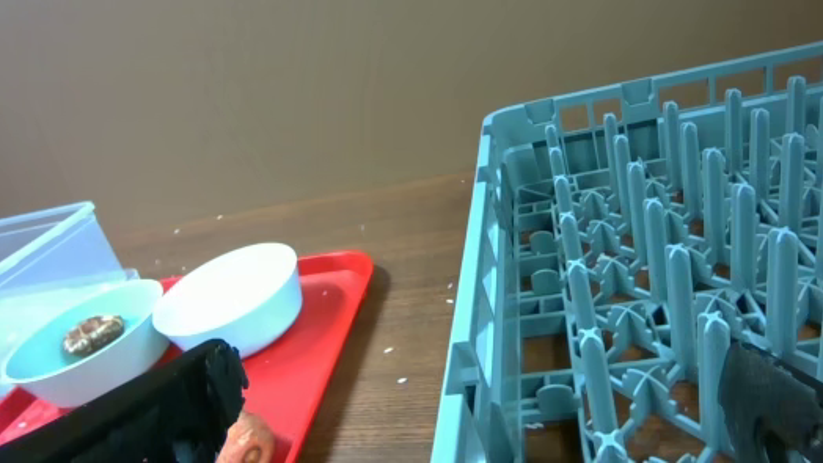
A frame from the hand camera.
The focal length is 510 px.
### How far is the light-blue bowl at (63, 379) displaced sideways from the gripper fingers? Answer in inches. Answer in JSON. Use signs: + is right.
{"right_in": -12.1}

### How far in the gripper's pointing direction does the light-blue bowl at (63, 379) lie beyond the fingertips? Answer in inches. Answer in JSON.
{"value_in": 8.0}

